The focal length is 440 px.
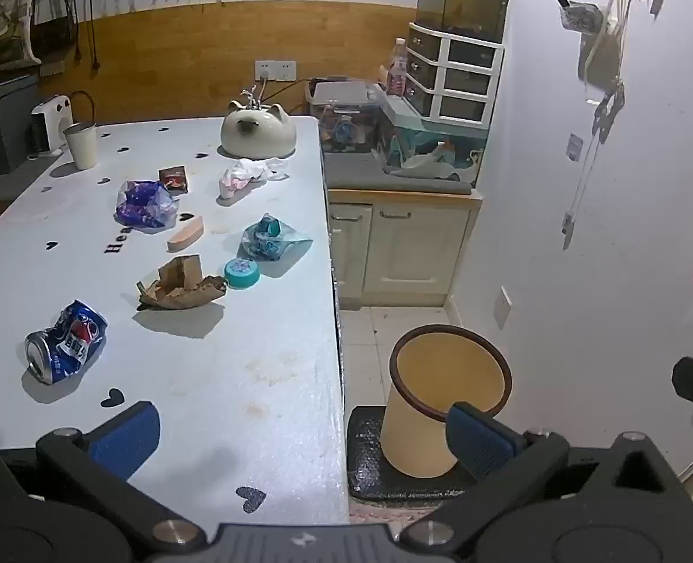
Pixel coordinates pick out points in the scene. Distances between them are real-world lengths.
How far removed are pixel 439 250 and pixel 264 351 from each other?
1.172 meters

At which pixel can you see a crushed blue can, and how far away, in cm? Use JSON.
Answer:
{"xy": [67, 341], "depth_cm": 42.2}

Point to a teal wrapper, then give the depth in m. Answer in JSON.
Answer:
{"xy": [272, 239], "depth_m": 0.594}

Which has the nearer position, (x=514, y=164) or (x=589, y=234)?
(x=589, y=234)

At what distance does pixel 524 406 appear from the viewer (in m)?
1.086

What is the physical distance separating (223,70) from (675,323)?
1.755 m

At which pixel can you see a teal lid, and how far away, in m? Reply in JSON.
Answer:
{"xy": [241, 272], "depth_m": 0.582}

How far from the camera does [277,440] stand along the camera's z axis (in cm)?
40.0

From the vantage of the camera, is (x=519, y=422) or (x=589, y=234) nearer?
(x=589, y=234)

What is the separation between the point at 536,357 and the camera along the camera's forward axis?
1.047m

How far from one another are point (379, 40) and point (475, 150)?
0.669 meters

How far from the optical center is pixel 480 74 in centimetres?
120.0

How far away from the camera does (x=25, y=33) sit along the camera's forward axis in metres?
1.238

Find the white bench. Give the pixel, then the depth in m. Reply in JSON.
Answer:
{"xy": [246, 381], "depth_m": 0.455}

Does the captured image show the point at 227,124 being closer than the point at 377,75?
Yes

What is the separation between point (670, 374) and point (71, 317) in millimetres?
892

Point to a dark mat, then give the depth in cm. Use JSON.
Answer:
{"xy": [365, 462], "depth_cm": 92.9}

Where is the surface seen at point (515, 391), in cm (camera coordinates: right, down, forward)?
(48.3, 30.1, 113.5)

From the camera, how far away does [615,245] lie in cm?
74.6

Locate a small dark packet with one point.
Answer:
(174, 179)

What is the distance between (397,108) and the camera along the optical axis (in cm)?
134.4

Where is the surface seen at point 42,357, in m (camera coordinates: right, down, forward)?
(-0.332, 0.081, 0.389)

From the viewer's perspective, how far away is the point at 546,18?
0.889 meters
